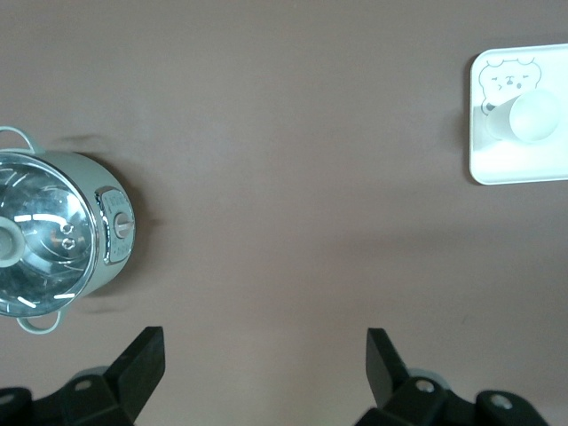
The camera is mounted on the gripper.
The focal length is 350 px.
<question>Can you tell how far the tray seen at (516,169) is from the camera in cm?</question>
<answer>roughly 58.7 centimeters</answer>
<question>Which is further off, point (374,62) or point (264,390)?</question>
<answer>point (264,390)</answer>
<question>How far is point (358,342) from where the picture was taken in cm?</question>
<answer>roughly 64.6 centimeters</answer>
